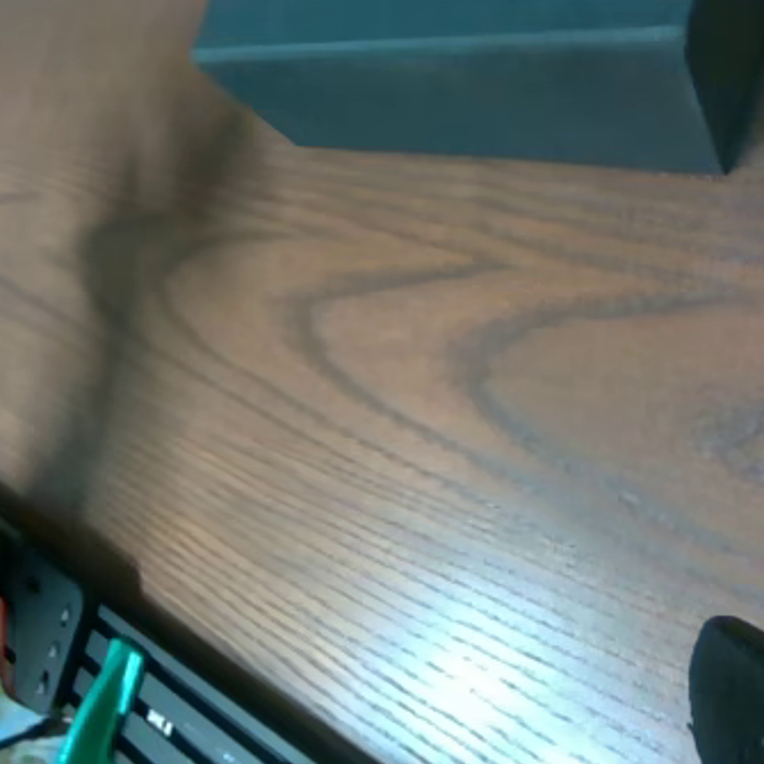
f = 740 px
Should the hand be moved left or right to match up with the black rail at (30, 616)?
Pretty sure it's left.

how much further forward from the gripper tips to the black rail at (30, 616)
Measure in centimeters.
Around 23.5 centimeters to go.

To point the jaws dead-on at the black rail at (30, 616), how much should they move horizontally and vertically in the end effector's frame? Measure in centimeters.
Move 15.4 centimeters left and 19.1 centimeters down.

